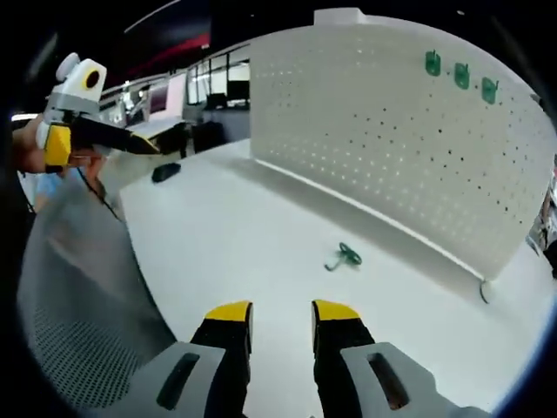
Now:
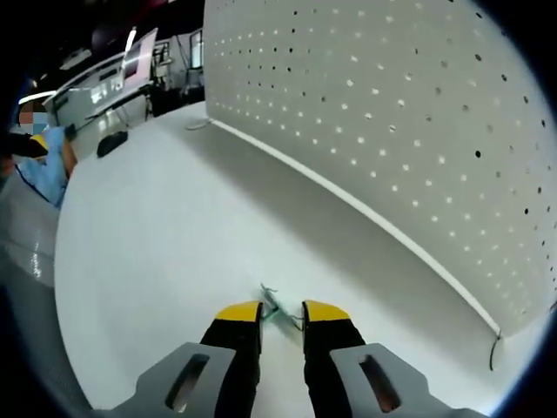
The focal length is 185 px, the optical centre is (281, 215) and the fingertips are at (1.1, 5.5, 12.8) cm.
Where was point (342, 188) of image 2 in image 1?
[359, 202]
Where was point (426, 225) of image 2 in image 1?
[421, 219]
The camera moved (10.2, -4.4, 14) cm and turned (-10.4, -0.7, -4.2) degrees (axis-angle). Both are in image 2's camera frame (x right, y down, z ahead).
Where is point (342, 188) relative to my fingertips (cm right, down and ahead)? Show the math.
Match in image 1: (359, 202)
Lens distortion: too large to triangulate
Depth by eye ≈ 20.4 cm
Right of the camera ≈ 7.0 cm
Down from the camera ≈ -3.2 cm
Offset = (right, down, depth) - fingertips = (7.0, -3.2, 20.4) - (1.1, 5.5, 12.8) = (5.9, -8.7, 7.6) cm
Would closing now pinch that exact spot? no
